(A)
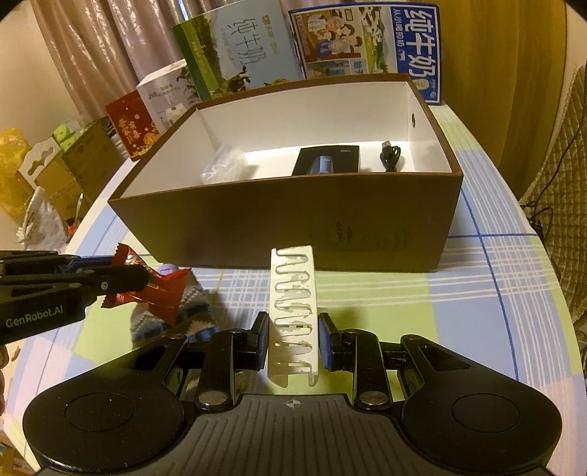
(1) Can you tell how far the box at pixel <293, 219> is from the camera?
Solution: 225 millimetres
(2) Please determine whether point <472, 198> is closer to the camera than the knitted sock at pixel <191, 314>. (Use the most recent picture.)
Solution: no
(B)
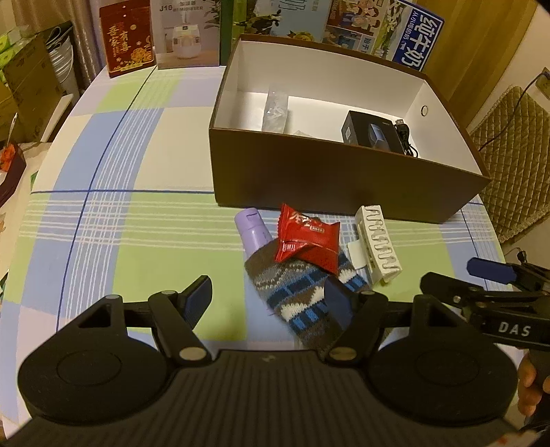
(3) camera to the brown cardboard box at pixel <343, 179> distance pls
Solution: 255 millimetres
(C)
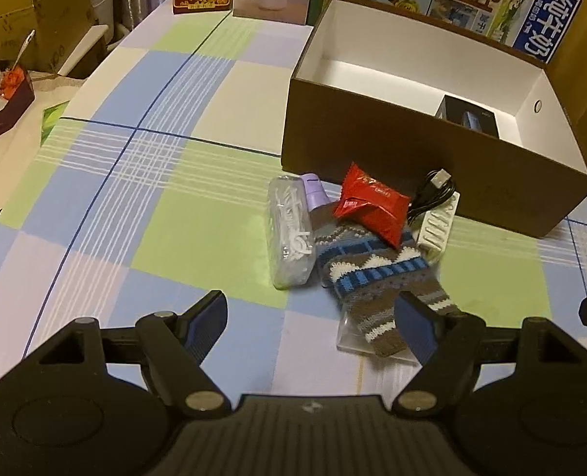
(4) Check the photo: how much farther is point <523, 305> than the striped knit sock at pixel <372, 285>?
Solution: 61 millimetres
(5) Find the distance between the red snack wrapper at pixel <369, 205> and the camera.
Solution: 289 millimetres
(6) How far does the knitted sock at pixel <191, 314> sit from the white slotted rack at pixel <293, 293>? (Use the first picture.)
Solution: 117 millimetres
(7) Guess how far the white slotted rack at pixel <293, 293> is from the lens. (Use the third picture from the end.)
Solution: 148 millimetres
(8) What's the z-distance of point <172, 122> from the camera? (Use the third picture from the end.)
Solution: 519 millimetres
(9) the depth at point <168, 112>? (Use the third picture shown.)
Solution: 423 millimetres
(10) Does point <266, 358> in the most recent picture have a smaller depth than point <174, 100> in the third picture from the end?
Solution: yes
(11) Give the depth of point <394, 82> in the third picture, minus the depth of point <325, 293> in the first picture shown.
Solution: 236 millimetres
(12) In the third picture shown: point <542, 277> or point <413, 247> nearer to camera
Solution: point <413, 247>
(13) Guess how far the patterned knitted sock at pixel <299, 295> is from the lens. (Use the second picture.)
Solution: 216 millimetres
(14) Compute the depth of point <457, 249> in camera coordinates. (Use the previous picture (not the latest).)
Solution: 317 millimetres
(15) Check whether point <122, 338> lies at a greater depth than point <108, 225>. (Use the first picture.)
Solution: no
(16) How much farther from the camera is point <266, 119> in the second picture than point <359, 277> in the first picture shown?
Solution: 54 millimetres
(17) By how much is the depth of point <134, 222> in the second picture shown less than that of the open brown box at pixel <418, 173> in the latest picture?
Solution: 67 millimetres
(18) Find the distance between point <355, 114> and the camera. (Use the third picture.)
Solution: 307 millimetres
